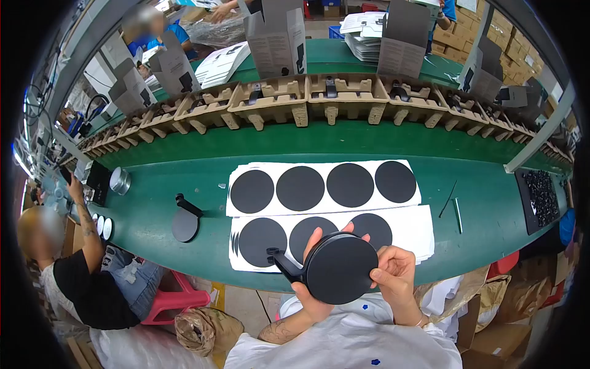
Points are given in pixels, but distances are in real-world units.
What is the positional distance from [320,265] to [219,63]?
0.969 meters

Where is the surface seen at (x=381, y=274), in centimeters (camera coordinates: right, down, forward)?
(10.7, 12.0, 21.5)

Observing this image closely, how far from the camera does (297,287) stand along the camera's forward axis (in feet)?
0.623

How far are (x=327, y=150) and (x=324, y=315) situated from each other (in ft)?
1.319

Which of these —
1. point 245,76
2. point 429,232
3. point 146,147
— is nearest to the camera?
point 429,232

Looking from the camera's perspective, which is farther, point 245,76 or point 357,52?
point 245,76

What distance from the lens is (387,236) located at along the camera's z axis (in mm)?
321

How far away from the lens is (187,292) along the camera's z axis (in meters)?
0.845

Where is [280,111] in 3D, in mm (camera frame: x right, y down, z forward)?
(-60, -213, 518)

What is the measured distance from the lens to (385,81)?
1.594 feet

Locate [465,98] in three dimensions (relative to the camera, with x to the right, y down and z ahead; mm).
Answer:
(601, -315, 435)

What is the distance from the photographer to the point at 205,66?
757 millimetres

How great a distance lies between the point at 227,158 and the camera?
1.715 feet

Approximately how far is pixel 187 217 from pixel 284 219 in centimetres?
29.3

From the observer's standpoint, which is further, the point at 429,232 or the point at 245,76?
the point at 245,76

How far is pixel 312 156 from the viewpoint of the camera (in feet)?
1.632

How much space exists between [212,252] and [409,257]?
16.41 inches

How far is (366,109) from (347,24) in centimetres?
58.9

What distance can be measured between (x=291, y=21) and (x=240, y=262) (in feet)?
2.177

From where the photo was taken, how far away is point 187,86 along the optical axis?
1.933ft

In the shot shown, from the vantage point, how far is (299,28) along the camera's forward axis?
0.462m

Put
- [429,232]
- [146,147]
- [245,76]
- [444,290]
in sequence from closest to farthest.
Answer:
1. [429,232]
2. [444,290]
3. [146,147]
4. [245,76]

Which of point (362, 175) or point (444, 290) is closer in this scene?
point (362, 175)
